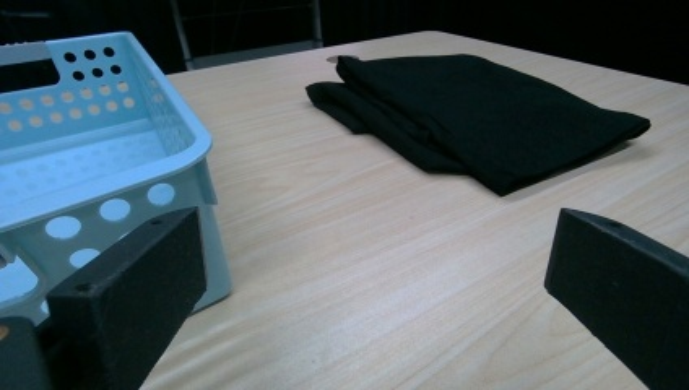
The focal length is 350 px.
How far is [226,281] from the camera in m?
0.17

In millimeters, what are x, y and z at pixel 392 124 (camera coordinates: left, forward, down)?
(-40, 297, -60)

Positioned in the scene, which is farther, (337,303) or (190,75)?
(190,75)

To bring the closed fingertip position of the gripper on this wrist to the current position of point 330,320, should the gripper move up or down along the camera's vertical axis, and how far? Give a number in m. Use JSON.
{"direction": "down", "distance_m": 0.051}

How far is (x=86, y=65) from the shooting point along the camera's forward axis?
0.32 m

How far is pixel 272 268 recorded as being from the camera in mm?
192

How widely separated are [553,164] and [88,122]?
40.3cm

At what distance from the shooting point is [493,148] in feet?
0.86

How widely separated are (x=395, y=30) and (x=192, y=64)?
3.497ft

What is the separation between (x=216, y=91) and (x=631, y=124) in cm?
42.3

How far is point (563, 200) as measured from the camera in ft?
0.75

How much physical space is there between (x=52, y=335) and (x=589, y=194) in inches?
10.79

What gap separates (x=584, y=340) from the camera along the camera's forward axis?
0.490 feet

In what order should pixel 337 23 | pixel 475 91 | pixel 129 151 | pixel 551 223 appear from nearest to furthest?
pixel 551 223 → pixel 129 151 → pixel 475 91 → pixel 337 23

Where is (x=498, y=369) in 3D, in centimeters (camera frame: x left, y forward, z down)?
(-6.2, 14.1, 7.0)

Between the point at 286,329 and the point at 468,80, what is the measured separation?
0.30 metres

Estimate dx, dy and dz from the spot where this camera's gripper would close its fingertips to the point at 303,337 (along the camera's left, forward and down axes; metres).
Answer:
(0.028, 0.043, 0.056)

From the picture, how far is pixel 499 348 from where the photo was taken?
0.15 metres

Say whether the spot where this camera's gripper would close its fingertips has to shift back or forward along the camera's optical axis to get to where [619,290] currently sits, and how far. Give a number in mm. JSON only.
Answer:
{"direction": "back", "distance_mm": 46}

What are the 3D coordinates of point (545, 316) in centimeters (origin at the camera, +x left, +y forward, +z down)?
(-9.1, 16.0, 5.5)

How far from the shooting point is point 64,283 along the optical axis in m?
0.06

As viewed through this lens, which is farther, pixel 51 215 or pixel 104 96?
pixel 104 96

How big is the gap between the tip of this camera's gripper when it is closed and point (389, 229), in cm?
10.2

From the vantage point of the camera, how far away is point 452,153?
26.1 centimetres

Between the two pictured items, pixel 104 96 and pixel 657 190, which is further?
pixel 104 96

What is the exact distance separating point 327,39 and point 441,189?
2.15m

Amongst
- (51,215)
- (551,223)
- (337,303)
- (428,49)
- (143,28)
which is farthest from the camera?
(143,28)
